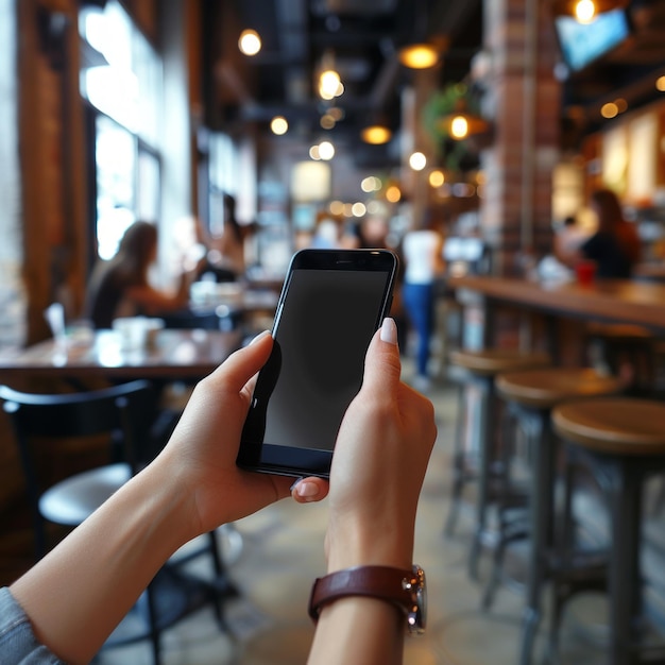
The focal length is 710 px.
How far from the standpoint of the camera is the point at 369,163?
50.8 feet

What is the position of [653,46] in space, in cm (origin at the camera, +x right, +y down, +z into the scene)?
(329, -293, 727)

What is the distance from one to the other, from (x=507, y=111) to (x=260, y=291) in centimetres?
281

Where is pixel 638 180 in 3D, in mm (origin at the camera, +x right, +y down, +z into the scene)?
(4196, -2087, 9711)

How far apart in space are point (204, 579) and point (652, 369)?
2.39m

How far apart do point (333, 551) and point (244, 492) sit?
0.19 meters

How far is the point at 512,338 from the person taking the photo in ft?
12.3

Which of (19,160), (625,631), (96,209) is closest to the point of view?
(625,631)

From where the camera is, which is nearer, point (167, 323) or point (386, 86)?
point (167, 323)

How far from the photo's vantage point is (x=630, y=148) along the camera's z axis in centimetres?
993

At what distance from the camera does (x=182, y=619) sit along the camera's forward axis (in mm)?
2361

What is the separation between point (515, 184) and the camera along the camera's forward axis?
4031mm

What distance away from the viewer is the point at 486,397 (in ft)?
8.97

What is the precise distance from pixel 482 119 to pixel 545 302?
200 cm

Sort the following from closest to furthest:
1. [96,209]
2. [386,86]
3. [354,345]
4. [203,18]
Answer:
[354,345] → [96,209] → [203,18] → [386,86]

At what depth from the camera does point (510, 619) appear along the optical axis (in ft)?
7.83

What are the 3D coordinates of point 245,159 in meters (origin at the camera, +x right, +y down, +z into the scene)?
(-1.76, -3.51, 14.43)

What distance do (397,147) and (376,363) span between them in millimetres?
14155

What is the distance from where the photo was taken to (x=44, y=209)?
3.32 metres

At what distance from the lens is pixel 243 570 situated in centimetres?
272

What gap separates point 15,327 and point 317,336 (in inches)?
108

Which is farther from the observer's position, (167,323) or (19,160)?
(167,323)
